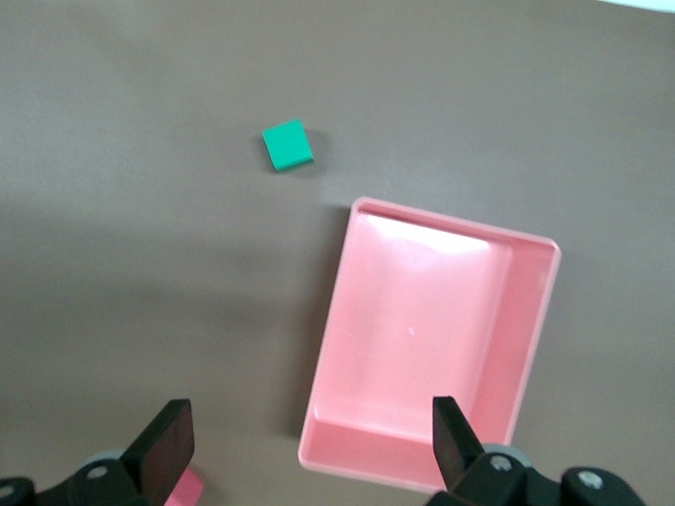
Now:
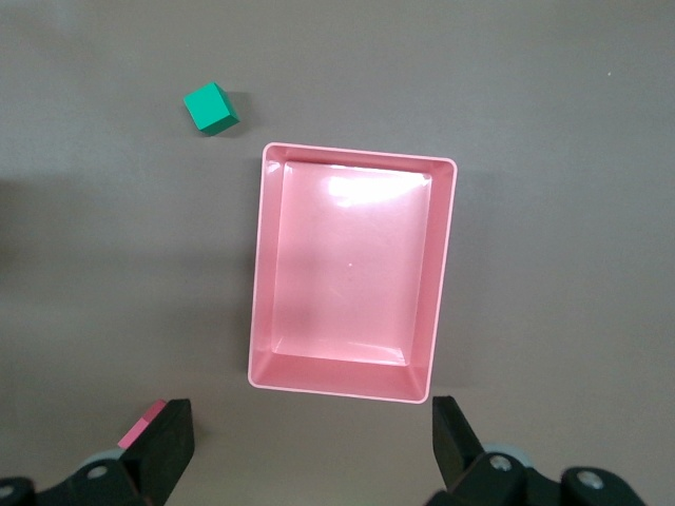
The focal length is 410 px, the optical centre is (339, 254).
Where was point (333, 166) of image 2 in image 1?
[412, 224]
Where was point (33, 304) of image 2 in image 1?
[46, 334]
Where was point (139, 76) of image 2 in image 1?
[210, 99]
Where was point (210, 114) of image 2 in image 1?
[289, 152]
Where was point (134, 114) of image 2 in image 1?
[197, 139]
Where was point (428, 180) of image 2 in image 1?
[507, 252]
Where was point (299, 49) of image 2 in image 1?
[390, 95]
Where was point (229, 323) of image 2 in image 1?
[270, 380]
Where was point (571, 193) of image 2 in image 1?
[651, 282]
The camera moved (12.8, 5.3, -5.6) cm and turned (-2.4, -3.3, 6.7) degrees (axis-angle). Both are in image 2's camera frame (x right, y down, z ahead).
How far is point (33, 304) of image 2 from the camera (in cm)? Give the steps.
Same point in image 1: (46, 334)
Lens distortion: small
With the camera's turn undone = (46, 334) rotated by (2.4, 3.3, -6.7) degrees = (92, 344)
Disparity in x = 92 - 33 = 59 px
Pixels from centre = 92 - 339 = -247 px
Depth = (focal length * move right - pixels from centre * move ahead) / disparity = (410 * 12.8 - (-247) * (-5.6)) / 59 = (5248 - 1383.2) / 59 = 3864.8 / 59 = 65.5 cm
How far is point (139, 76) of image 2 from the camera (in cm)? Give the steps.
Same point in image 1: (210, 99)
Lens distortion: small
With the camera's turn undone = (210, 99) rotated by (2.4, 3.3, -6.7) degrees = (216, 97)
Disparity in x = 216 - 139 = 77 px
Pixels from centre = 216 - 339 = -123 px
Depth = (focal length * move right - pixels from centre * move ahead) / disparity = (410 * 12.8 - (-123) * (-5.6)) / 77 = (5248 - 688.8) / 77 = 4559.2 / 77 = 59.2 cm
